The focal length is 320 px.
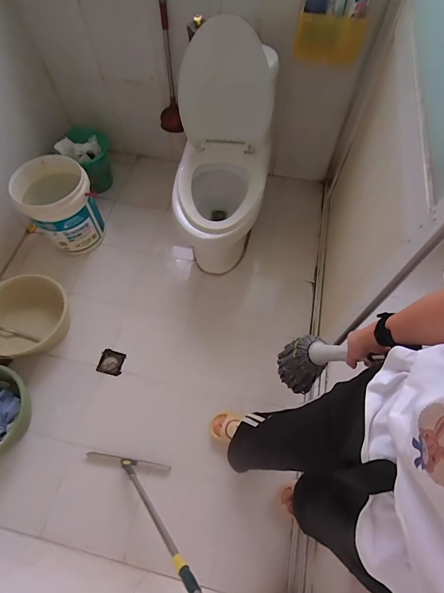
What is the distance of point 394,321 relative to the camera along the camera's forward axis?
49.3 cm

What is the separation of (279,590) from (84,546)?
0.661 metres

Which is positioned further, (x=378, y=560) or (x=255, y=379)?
(x=255, y=379)

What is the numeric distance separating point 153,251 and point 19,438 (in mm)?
991

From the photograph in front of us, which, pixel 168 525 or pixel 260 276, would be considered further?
pixel 260 276

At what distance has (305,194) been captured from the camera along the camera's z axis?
159.1 cm

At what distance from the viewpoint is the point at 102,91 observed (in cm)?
162.2

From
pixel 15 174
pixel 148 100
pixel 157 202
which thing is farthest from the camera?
pixel 157 202

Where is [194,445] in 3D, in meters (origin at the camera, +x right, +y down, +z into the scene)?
(-0.110, 0.584, 1.247)

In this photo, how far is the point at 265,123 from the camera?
1179 millimetres

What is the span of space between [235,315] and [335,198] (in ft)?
2.548

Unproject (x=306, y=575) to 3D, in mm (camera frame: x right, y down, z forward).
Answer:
(275, 909, 1038)

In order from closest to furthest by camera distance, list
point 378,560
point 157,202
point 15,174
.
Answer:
1. point 378,560
2. point 15,174
3. point 157,202

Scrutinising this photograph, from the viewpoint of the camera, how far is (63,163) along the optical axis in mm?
1396

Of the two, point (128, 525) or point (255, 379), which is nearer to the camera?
point (128, 525)

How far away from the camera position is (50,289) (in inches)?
56.19

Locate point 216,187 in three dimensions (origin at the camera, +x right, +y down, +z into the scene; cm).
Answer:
(-2.5, -48.5, 142.4)

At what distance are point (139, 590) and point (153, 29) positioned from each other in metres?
1.912

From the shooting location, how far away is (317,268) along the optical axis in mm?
1563

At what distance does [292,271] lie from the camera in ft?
5.181

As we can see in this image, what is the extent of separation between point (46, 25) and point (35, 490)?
1890 millimetres

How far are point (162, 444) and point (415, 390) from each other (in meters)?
1.095

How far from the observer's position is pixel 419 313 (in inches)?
17.24
